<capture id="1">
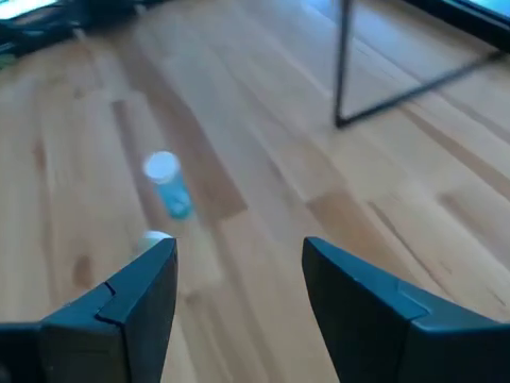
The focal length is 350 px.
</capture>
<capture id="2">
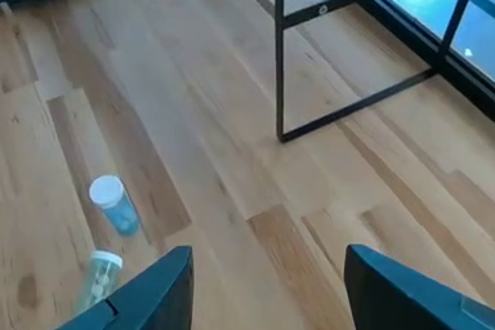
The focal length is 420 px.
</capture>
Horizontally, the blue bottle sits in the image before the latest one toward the left.
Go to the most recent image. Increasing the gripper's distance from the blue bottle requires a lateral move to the right.
